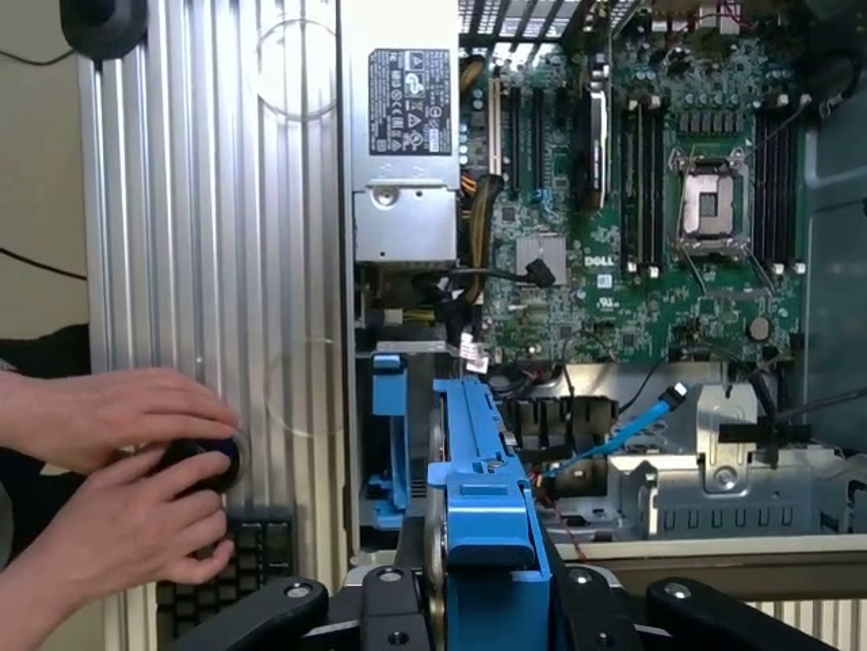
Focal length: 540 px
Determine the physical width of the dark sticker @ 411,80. 49 mm
